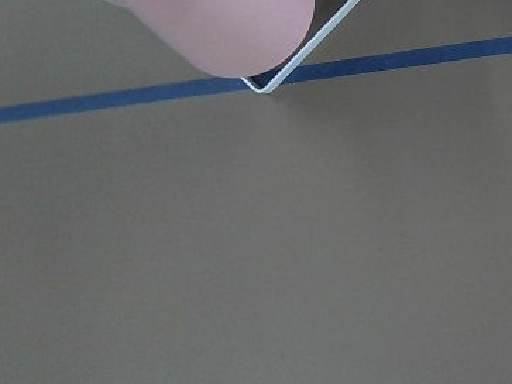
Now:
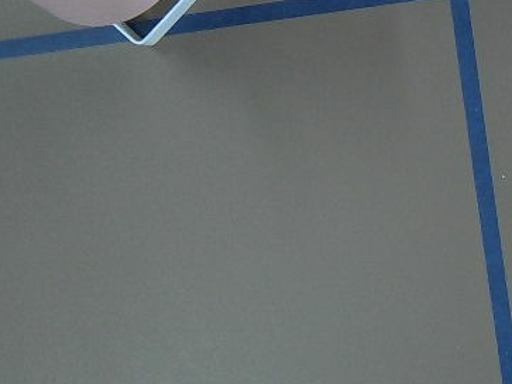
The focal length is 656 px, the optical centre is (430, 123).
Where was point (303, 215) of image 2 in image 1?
[400, 249]
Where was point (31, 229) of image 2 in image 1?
[156, 257]
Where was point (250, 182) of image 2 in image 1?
[352, 218]
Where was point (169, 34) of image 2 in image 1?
[284, 83]
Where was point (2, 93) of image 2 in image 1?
[135, 135]
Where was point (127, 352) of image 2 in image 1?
[237, 373]
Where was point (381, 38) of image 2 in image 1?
[473, 88]
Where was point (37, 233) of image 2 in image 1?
[161, 261]
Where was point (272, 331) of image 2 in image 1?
[370, 356]
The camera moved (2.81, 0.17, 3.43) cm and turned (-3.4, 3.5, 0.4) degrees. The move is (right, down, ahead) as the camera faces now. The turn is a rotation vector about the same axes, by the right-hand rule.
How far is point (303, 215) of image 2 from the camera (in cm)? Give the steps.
Match in image 1: (400, 249)
Lens distortion: small
With the camera's turn undone = (400, 249) rotated by (3.4, -3.5, -0.4) degrees = (361, 210)
Shift in x = 361 - 303 = 58 px
Pixels from centre = 361 - 430 = -69 px
Depth = (focal length × move right - pixels from centre × move ahead) / shift = (656 × 2.81 - (-69) × 3.43) / 58 = (1843.36 - (-236.67)) / 58 = 2080.03 / 58 = 35.9 cm
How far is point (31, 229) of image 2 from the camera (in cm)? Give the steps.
Match in image 1: (156, 257)
Lens distortion: small
With the camera's turn undone = (156, 257) rotated by (3.4, -3.5, -0.4) degrees = (112, 222)
Shift in x = 112 - 31 = 81 px
Pixels from centre = 112 - 430 = -318 px
Depth = (focal length × move right - pixels from centre × move ahead) / shift = (656 × 2.81 - (-318) × 3.43) / 81 = (1843.36 - (-1090.74)) / 81 = 2934.1 / 81 = 36.2 cm
